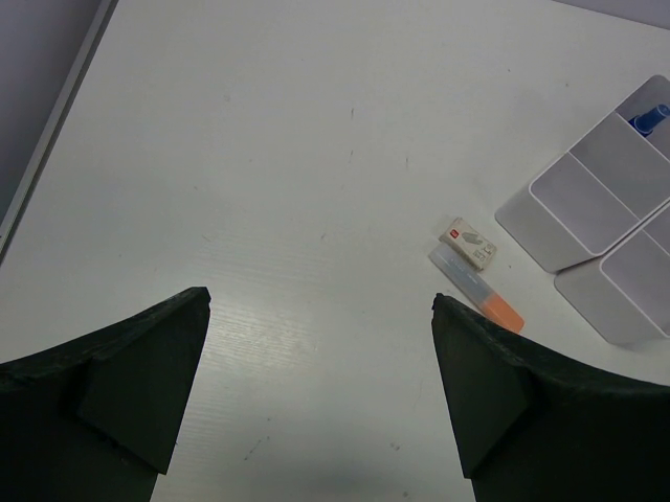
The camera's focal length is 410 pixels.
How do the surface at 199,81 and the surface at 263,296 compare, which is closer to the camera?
It looks like the surface at 263,296 is nearer.
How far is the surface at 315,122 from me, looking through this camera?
Approximately 46.5 centimeters.
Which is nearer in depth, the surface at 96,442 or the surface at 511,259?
The surface at 96,442 is closer.
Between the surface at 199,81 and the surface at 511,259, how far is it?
Around 40.1 centimeters.
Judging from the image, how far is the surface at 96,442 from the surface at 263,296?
Straight line: 31.8 centimeters.
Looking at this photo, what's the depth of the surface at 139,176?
It's about 42.0 centimeters away.
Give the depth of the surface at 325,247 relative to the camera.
The camera is 42.3 centimeters from the surface at 325,247.
